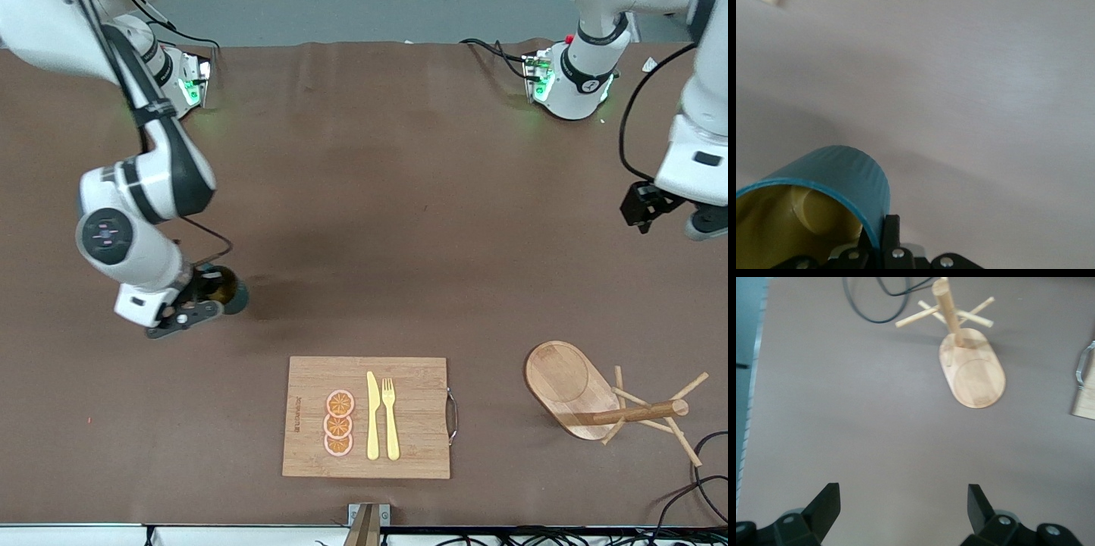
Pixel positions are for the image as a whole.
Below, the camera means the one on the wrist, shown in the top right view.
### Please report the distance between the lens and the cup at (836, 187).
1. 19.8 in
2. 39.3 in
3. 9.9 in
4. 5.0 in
4

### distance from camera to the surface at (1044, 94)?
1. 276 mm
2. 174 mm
1

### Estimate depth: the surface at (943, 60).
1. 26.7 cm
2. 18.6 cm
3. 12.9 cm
1

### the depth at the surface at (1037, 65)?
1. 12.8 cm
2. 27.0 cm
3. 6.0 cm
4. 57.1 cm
2

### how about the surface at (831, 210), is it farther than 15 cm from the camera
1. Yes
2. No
1

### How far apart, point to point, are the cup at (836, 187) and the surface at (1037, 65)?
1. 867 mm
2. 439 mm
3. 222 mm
3

